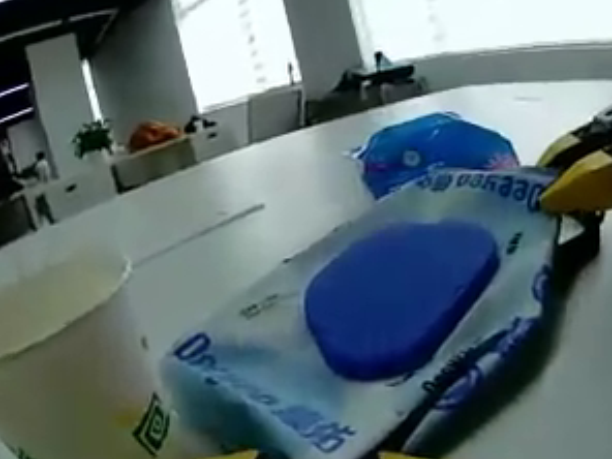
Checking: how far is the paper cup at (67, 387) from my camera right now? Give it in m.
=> Roughly 0.097 m from the viewpoint.
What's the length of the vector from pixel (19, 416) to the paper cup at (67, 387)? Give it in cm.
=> It comes to 1.8 cm.
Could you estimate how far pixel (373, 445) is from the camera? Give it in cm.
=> Looks like 12.1 cm.
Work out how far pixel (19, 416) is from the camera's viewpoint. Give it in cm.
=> Approximately 9.1 cm.
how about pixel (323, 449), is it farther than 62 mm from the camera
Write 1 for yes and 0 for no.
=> 1
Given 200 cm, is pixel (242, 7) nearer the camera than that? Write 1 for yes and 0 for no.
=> 0
